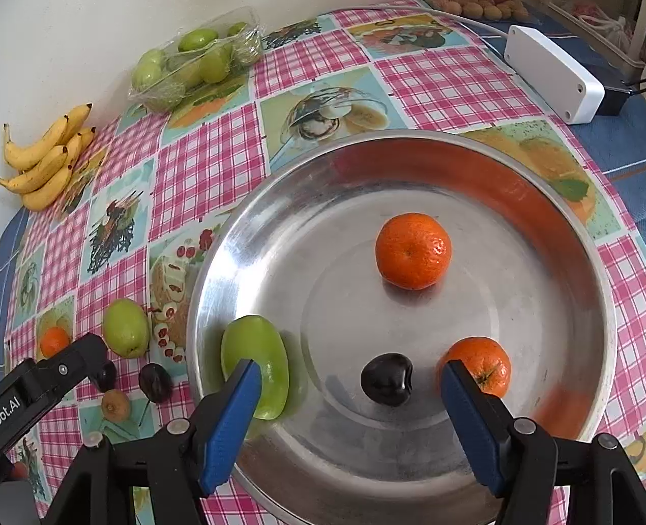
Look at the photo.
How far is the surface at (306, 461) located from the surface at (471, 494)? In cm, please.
Approximately 9.0 centimetres.
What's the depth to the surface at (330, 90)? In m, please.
Approximately 0.260 metres.
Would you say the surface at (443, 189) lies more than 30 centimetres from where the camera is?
No.
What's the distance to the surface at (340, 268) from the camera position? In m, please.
Approximately 0.188 metres.
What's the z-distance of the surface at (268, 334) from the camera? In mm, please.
Approximately 156 millimetres.
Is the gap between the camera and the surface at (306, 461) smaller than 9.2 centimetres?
No.
